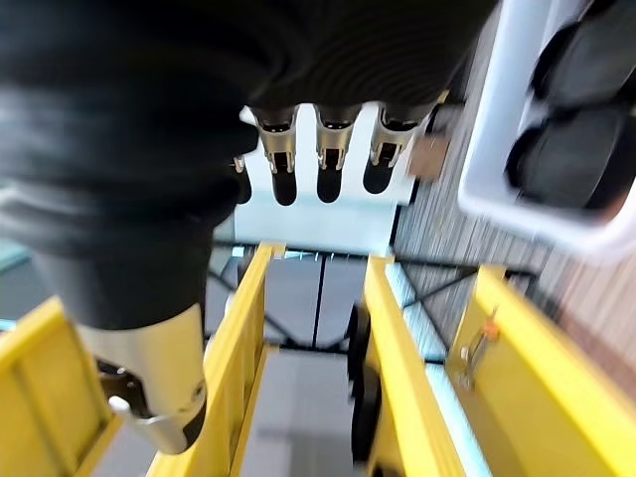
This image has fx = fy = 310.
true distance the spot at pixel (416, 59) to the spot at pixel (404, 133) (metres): 0.060
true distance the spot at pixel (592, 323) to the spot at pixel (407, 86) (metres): 0.879
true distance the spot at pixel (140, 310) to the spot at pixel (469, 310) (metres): 1.055
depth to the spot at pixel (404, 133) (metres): 0.128
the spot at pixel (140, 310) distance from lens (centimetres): 6.1
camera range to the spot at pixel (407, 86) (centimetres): 8.0
